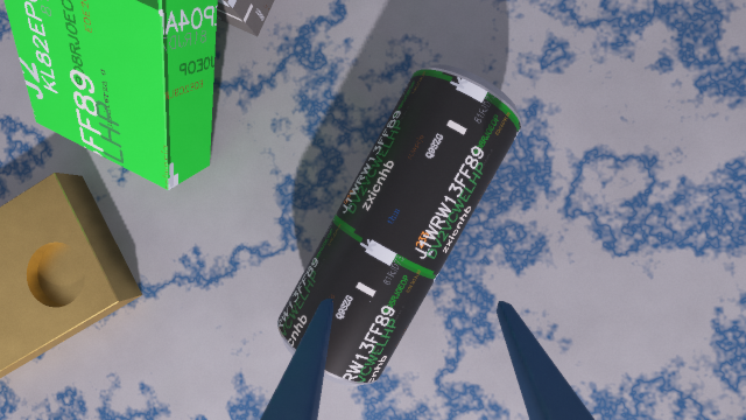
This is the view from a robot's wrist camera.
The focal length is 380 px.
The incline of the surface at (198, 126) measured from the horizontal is 90°.
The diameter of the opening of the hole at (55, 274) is 0.03 meters.
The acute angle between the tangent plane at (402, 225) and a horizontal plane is 7°.
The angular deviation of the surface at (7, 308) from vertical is 90°.
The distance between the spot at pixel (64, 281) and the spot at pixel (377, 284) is 0.18 meters.
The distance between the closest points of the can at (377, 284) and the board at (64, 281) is 0.09 meters.
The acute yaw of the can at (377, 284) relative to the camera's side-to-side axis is 61°.
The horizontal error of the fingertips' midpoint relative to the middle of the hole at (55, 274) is 0.19 meters.
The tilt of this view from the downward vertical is 6°.
